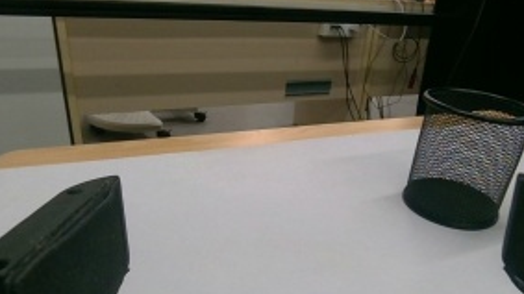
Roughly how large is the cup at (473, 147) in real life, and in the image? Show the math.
Real size ≈ 12.5 cm
Endpoints: (458, 228), (485, 92)
Size in pixels = √((485 − 458)² + (228 − 92)²) = 139 px
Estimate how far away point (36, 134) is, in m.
1.292
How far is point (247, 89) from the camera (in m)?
1.571
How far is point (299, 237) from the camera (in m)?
0.306
